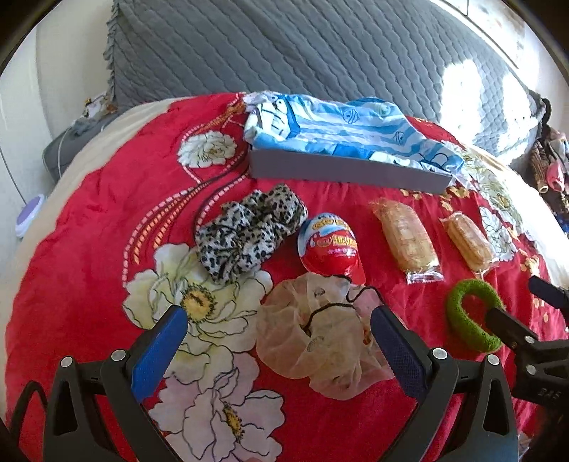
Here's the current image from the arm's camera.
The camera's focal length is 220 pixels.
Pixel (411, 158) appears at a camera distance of 303 mm.
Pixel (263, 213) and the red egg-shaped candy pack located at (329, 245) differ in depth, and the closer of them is the red egg-shaped candy pack located at (329, 245).
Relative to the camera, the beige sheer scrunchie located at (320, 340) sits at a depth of 113 mm.
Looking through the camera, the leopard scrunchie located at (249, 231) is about 182 mm away.
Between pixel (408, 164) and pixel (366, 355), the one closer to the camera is pixel (366, 355).
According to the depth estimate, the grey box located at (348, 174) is 247 mm from the camera.
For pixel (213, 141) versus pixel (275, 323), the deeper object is pixel (213, 141).
